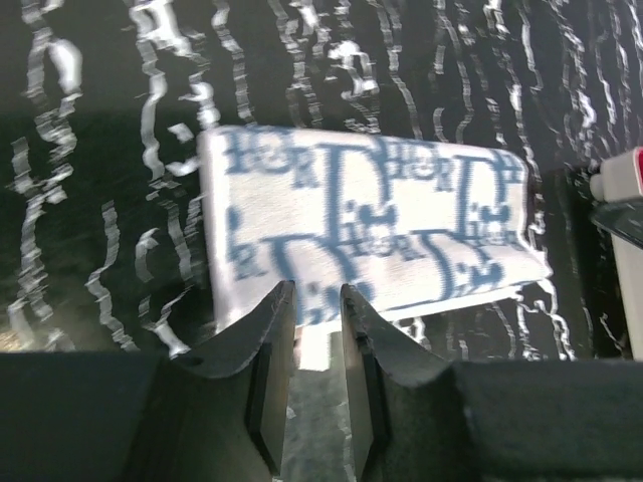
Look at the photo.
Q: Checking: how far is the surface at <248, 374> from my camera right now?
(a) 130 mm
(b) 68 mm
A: (b)
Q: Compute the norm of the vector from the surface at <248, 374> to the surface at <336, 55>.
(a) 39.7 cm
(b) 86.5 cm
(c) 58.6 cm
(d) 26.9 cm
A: (d)
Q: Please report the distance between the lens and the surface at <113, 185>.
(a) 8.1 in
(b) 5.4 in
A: (a)
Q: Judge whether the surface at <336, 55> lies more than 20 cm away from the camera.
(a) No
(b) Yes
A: (b)
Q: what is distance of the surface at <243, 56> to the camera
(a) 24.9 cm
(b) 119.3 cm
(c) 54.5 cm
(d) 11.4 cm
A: (a)
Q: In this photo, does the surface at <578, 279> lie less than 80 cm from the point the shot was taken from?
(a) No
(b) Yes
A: (b)
